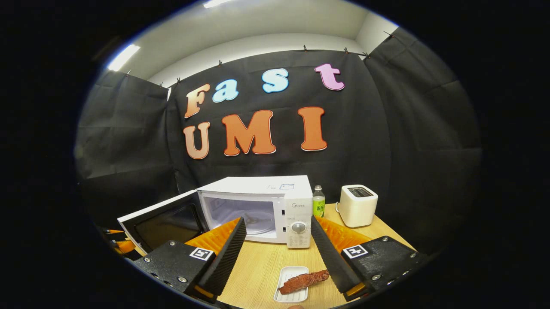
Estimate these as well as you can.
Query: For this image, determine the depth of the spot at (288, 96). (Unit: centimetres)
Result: Around 82.4 cm
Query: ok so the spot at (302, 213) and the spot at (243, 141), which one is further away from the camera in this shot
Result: The spot at (243, 141)
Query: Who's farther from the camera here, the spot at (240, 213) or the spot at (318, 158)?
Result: The spot at (318, 158)
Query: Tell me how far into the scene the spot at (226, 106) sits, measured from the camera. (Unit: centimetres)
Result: Around 88.0 cm
